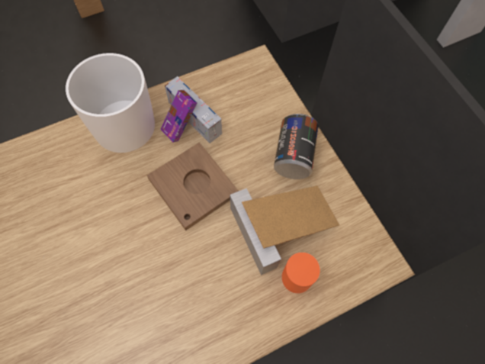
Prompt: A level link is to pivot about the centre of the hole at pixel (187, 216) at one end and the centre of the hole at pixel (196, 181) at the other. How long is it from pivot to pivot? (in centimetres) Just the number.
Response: 7.3

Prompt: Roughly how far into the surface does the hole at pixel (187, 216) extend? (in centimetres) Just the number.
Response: 1.7

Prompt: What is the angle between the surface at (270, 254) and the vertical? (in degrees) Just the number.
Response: 90

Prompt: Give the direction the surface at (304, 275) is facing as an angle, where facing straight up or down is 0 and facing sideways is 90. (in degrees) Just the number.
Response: 0

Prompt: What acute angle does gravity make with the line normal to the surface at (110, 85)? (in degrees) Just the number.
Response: 87

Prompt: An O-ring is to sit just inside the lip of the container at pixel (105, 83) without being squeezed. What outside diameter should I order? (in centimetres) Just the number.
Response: 12.9

